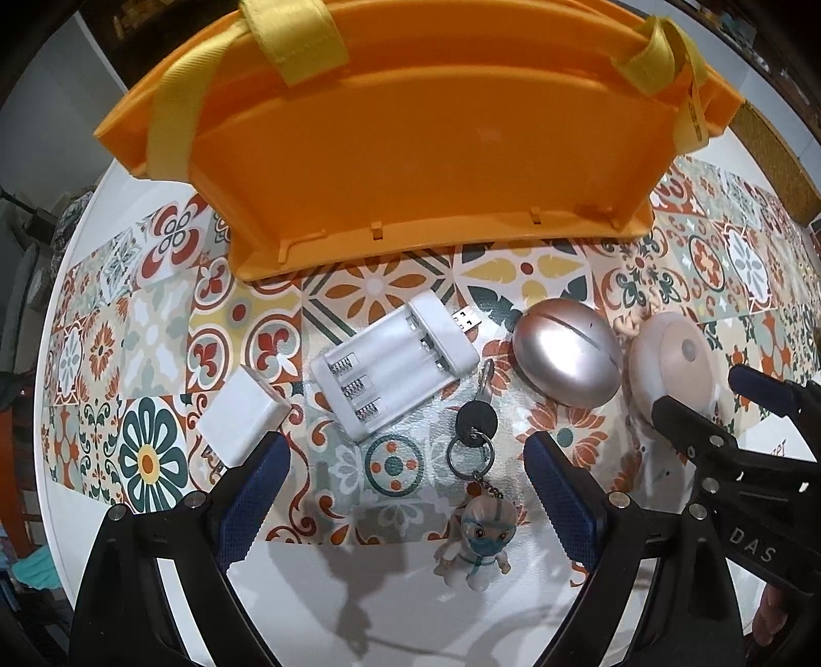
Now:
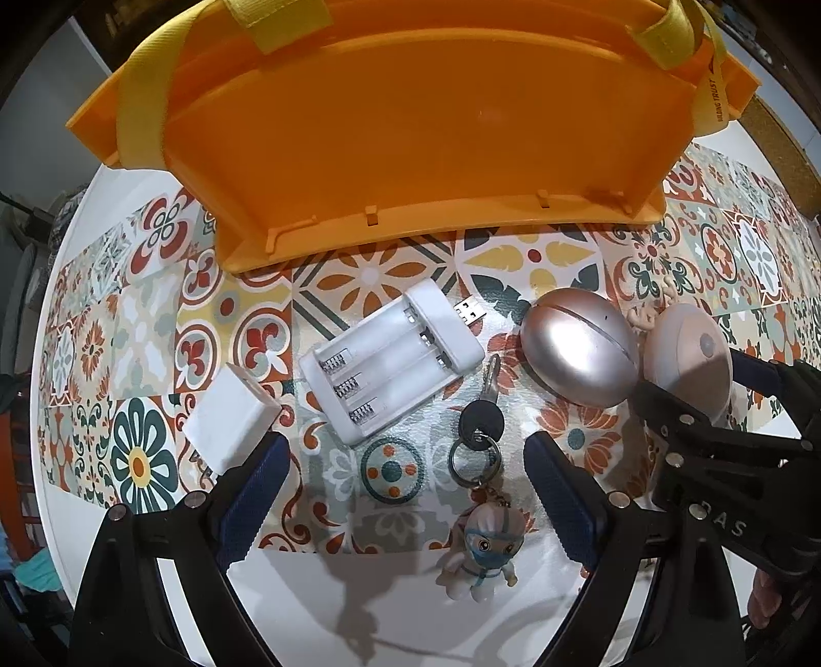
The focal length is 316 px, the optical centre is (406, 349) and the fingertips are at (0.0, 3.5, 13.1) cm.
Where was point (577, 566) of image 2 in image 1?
[572, 566]
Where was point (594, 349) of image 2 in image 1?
[581, 355]
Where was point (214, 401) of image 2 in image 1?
[227, 401]
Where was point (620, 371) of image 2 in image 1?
[605, 375]
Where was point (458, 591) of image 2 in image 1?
[456, 580]
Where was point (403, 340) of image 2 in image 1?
[405, 345]
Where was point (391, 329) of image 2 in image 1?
[394, 335]
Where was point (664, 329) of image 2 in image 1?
[648, 336]
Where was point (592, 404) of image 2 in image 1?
[579, 404]
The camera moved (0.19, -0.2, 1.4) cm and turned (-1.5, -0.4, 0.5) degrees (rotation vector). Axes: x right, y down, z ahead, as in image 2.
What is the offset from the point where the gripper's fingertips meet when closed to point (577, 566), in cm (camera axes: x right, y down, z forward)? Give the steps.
Match in image 1: (572, 566)
Lens distortion: too large to triangulate
Estimated depth ≈ 12.0 cm
Right of the camera ≈ 9.1 cm
Down from the camera ≈ 11.6 cm
From the fingertips = (right, down, depth) − fingertips = (9.1, 11.6, 12.0) − (0.0, 3.5, 13.1) = (9.1, 8.1, -1.1) cm
Between the fingers? no
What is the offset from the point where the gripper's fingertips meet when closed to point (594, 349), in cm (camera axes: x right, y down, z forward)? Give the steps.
Match in image 1: (581, 355)
Lens distortion: too large to triangulate
Estimated depth ≈ 11.8 cm
Right of the camera ≈ 8.0 cm
Down from the camera ≈ 0.0 cm
From the fingertips = (right, down, depth) − fingertips = (8.0, 0.0, 11.8) − (0.0, 3.5, 13.1) = (8.0, -3.5, -1.3) cm
Between the fingers? no
